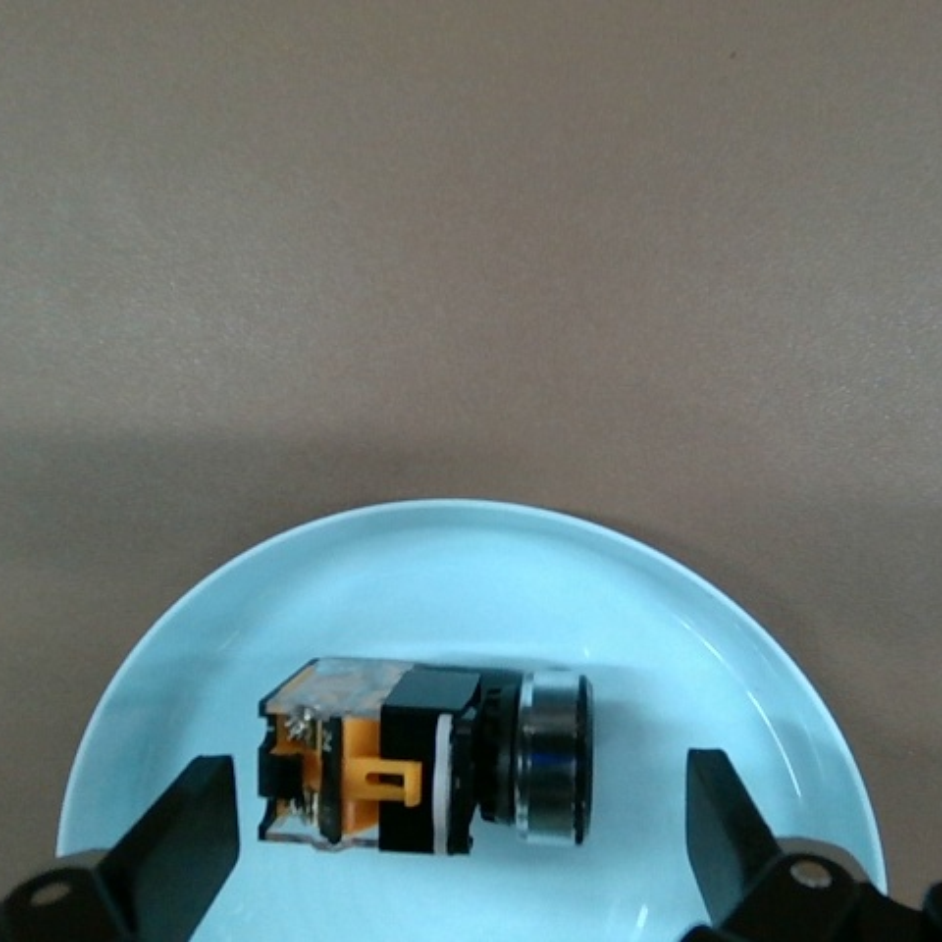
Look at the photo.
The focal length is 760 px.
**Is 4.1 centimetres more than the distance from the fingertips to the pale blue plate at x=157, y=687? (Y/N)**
N

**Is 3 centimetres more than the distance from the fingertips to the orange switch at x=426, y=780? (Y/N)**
Y

